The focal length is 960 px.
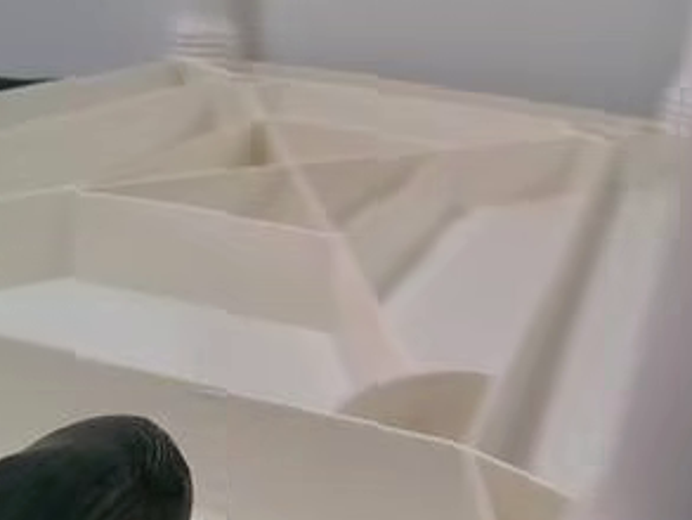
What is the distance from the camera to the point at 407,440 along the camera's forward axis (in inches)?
6.33

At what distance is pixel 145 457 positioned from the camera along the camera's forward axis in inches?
3.48

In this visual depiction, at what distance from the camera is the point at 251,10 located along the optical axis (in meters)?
0.700

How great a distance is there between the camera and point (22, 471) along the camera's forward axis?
0.078 metres

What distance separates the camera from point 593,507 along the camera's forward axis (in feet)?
0.390

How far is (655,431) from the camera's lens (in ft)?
0.356
